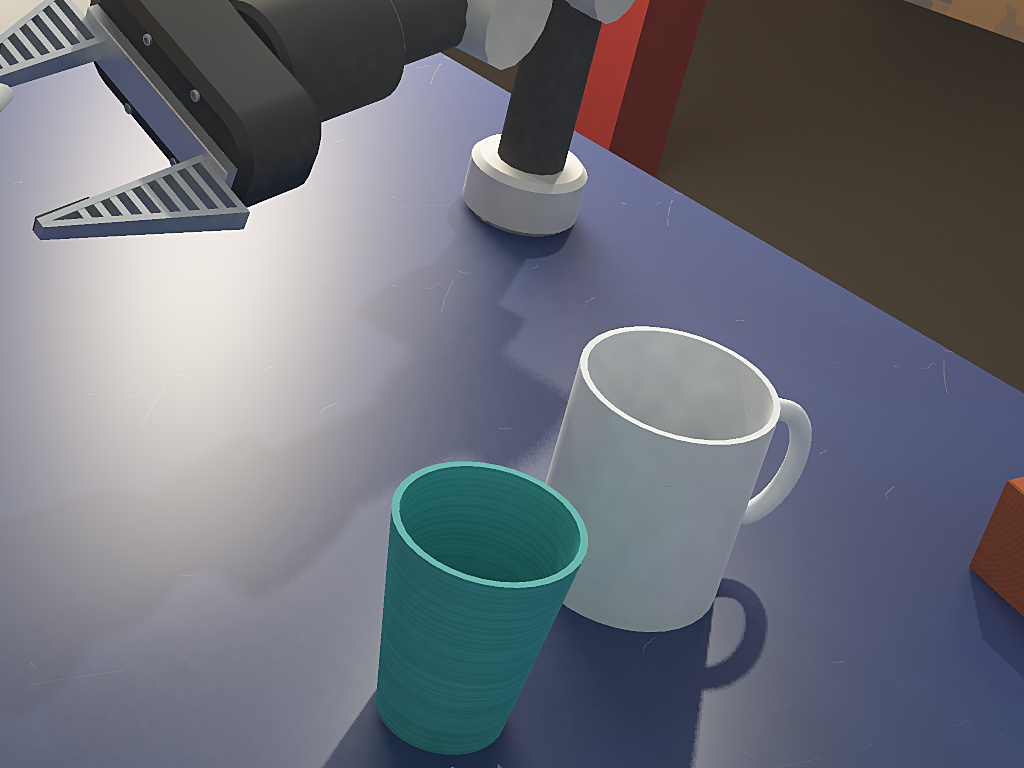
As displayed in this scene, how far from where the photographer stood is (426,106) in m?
1.247

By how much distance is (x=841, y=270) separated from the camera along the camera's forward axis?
2571mm

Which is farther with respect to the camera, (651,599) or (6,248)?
(6,248)

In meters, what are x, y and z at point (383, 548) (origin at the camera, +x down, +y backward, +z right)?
(0.073, -0.856, -0.057)

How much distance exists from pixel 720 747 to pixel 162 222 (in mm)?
313

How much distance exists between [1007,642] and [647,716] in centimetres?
20.1

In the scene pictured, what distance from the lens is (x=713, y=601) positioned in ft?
2.875

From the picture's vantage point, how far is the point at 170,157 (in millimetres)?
824

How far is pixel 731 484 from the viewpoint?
0.813 meters

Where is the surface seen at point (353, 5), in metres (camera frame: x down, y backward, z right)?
(-0.165, -0.842, -0.069)

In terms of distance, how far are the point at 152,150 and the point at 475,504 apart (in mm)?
442

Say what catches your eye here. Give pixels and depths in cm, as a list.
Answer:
- mug (664, 481): 80.2 cm

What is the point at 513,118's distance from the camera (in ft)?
3.642

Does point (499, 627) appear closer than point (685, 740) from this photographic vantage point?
Yes

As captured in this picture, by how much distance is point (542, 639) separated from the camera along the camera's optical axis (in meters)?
0.737

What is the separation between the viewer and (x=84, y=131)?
3.667ft

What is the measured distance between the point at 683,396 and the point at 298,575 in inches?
7.61

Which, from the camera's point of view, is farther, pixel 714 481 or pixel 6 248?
pixel 6 248
